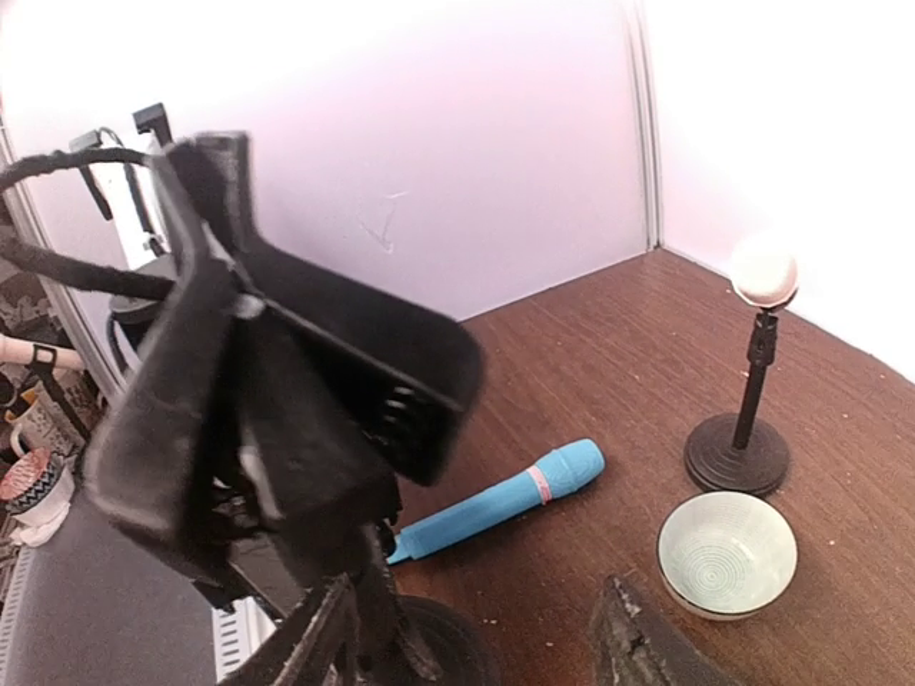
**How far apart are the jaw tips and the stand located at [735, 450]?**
about 421 mm

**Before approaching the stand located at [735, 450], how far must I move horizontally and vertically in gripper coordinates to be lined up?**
right by 263 mm / down by 180 mm

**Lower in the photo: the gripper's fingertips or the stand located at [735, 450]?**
the gripper's fingertips

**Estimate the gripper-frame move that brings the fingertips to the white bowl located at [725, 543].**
right by 209 mm / down by 196 mm / forward by 174 mm

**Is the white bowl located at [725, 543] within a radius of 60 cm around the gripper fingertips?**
yes

